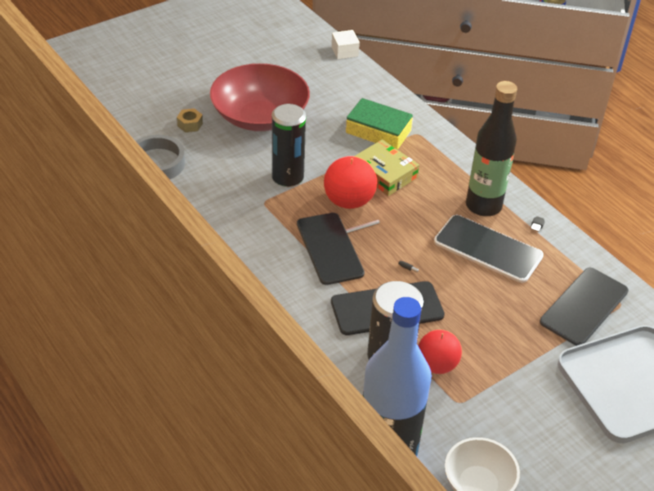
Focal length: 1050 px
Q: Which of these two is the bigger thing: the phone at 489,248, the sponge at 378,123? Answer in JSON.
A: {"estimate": "phone"}
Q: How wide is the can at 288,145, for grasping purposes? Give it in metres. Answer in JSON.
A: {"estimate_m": 0.05}
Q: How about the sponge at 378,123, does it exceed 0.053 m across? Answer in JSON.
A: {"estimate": true}
